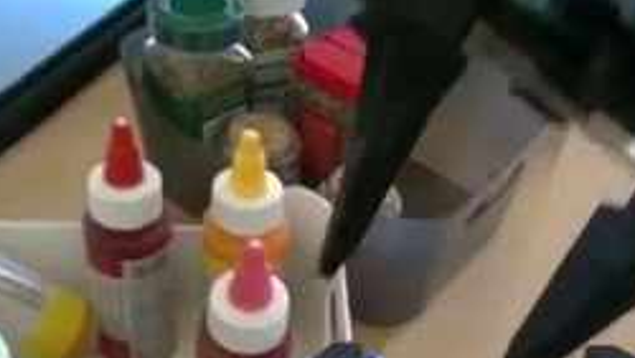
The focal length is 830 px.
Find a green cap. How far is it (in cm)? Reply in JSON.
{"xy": [196, 13], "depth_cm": 39.2}
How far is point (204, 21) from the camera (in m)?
0.384
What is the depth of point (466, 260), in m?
0.444
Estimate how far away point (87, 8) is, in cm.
208.0
